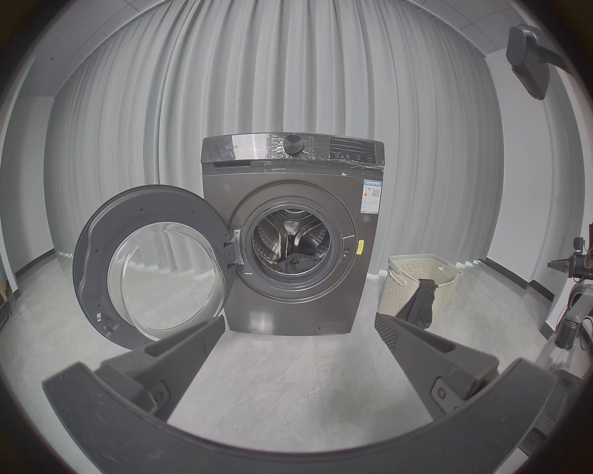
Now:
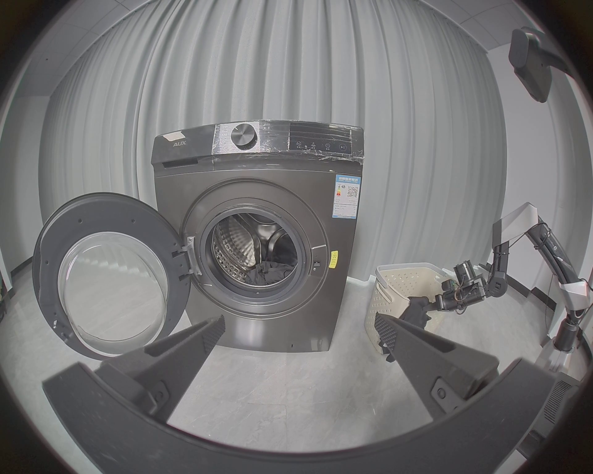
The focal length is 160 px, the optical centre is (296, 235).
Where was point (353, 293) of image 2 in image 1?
[367, 283]
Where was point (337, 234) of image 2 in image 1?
[363, 227]
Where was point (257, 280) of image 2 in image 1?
[288, 269]
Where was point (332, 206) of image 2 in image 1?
[360, 204]
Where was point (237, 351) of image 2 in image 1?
[268, 337]
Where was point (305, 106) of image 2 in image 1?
[322, 115]
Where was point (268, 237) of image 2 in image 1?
[294, 233]
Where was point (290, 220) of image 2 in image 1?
[327, 215]
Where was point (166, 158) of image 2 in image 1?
[217, 159]
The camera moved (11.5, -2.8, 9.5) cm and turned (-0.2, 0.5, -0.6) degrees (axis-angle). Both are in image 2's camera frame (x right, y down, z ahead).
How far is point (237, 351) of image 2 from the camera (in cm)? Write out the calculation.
Same point in image 1: (268, 337)
Lens distortion: too large to triangulate
Estimated depth ≈ 60.0 cm
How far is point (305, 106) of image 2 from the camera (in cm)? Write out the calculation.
Same point in image 1: (322, 115)
Lens distortion: too large to triangulate
Estimated depth ≈ 77.3 cm
